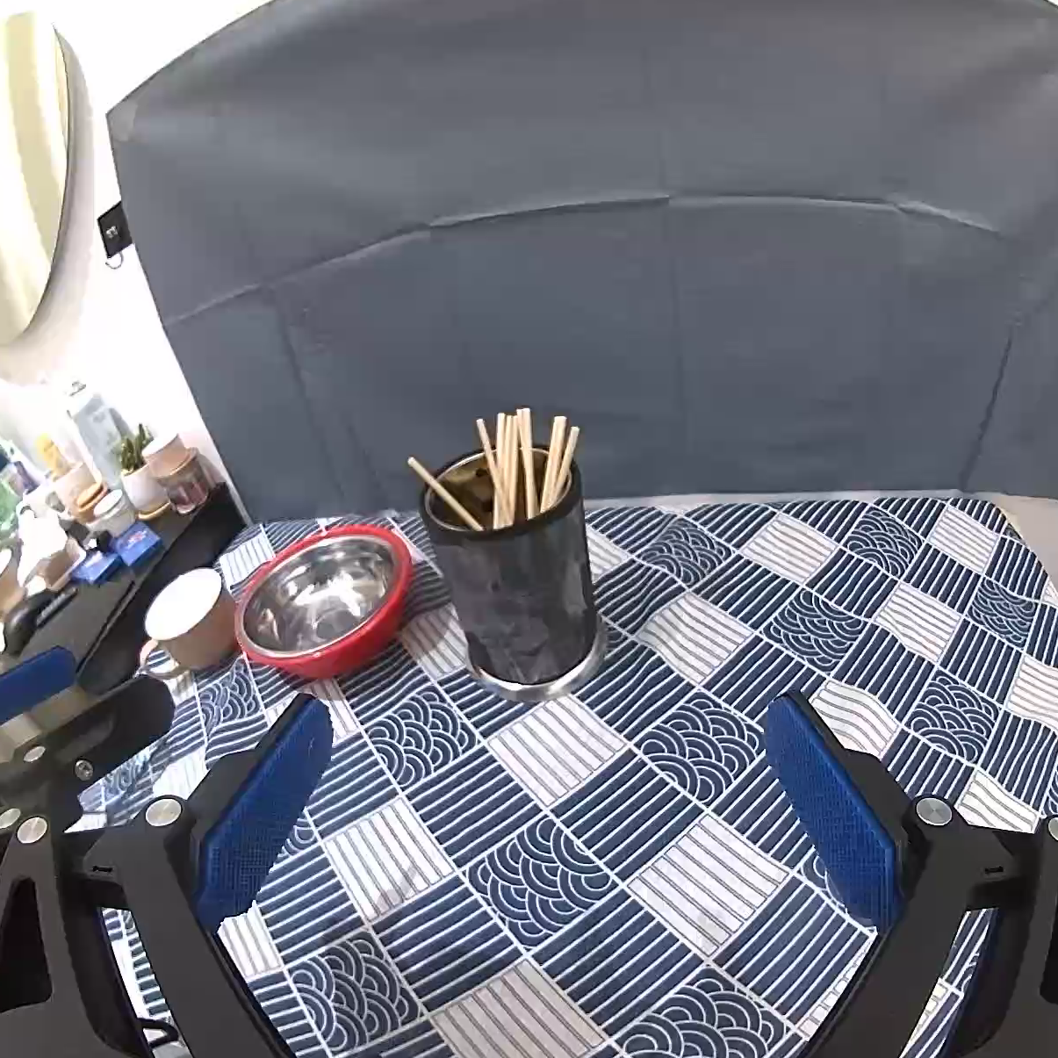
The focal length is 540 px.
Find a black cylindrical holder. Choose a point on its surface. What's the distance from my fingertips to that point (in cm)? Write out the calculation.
Where the fingertips would meet: pixel (544, 696), depth: about 12.9 cm
Black cylindrical holder: pixel (521, 582), depth: about 33.8 cm
Ahead = object depth - fingertip depth = 33.8 - 12.9 = 20.9 cm
Right of the fingertips: about -1.3 cm
Down from the fingertips: about -1.4 cm
Straight-line distance = sqrt(ahead^2 + right^2 + down^2) = sqrt(20.9^2 + (-1.3)^2 + (-1.4)^2) = 21.0 cm
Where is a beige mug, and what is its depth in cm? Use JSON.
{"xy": [189, 622], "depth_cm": 44.1}
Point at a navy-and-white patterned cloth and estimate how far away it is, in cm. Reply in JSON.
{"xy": [506, 899], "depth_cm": 28.8}
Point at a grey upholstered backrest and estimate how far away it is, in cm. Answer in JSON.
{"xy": [788, 226], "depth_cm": 36.4}
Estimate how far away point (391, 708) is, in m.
0.42
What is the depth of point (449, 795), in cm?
35.2
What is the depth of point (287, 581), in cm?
50.2
